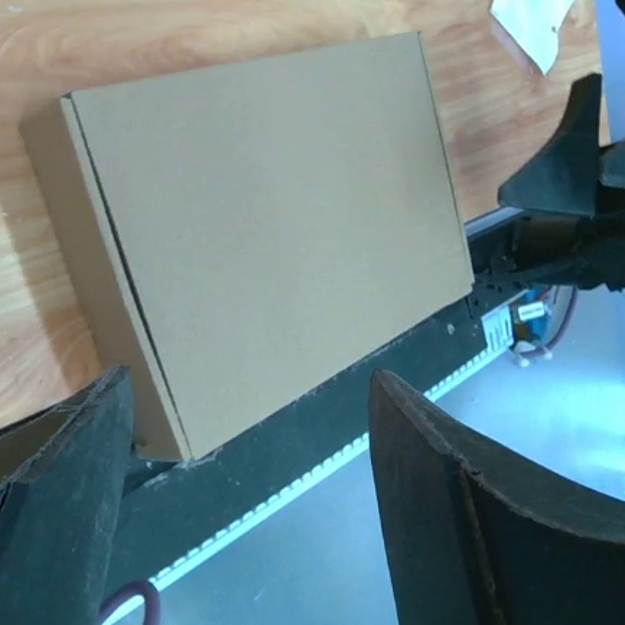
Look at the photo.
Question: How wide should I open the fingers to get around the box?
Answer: Approx. 179 millimeters.

